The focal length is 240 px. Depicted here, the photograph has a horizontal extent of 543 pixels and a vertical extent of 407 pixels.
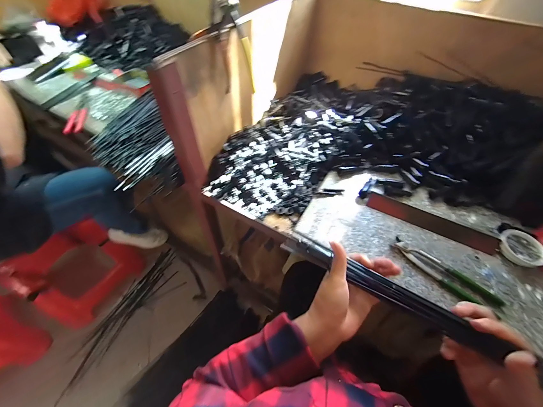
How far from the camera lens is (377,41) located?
2.288 feet

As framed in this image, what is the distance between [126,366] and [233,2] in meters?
1.37

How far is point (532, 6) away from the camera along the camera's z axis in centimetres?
74.6

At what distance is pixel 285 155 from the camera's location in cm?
58.3

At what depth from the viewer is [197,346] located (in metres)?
0.99

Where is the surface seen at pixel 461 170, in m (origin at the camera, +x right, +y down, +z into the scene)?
(0.482, -0.085, 0.599)

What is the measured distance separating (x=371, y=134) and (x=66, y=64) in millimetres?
1163

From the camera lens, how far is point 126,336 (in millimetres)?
1083

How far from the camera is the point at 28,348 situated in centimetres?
105.1

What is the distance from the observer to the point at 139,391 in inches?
35.96

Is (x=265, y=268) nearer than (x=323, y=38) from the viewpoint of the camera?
No

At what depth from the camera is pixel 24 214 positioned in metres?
0.72

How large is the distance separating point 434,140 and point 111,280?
141.6 cm

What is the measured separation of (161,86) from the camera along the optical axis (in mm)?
373

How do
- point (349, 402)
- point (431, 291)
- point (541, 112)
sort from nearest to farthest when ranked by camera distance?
point (349, 402), point (431, 291), point (541, 112)

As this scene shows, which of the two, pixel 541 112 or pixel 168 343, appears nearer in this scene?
pixel 541 112

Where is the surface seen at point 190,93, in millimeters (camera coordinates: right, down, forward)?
(-142, -193, 414)

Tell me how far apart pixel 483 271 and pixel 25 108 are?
5.709ft

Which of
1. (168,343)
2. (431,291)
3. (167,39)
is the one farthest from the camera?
(168,343)

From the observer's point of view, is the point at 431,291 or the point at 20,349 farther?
the point at 20,349

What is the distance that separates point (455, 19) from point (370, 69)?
0.22 meters

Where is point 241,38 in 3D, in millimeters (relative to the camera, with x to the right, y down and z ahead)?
(-58, -323, 462)

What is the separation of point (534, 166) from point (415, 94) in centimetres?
33.0
